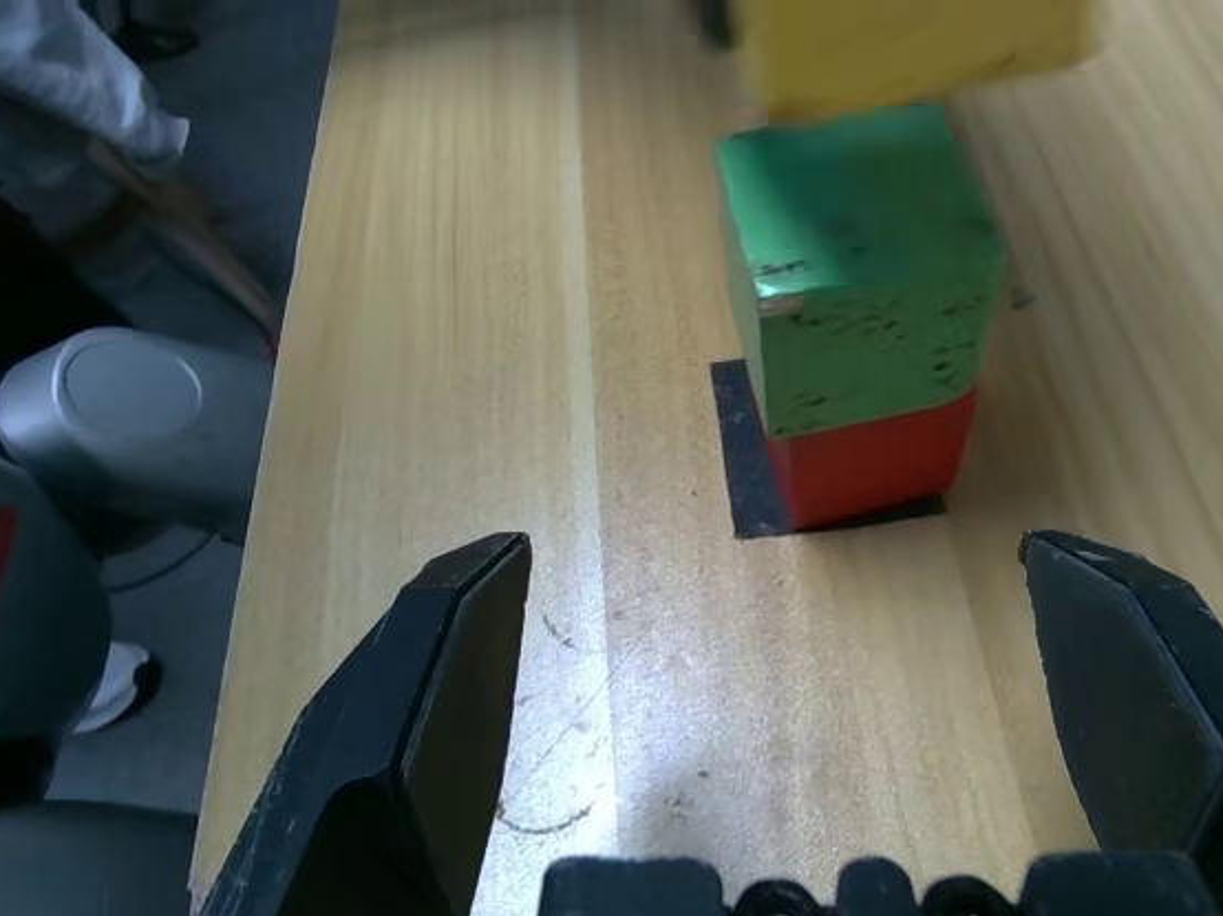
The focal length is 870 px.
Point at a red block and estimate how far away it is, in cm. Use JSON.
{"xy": [862, 469], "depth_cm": 18.7}
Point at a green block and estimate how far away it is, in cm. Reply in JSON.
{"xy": [866, 259], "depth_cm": 14.1}
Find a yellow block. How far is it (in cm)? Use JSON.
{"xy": [822, 56], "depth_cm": 11.0}
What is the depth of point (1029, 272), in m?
0.236
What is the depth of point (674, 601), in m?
0.200
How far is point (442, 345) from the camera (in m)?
0.251
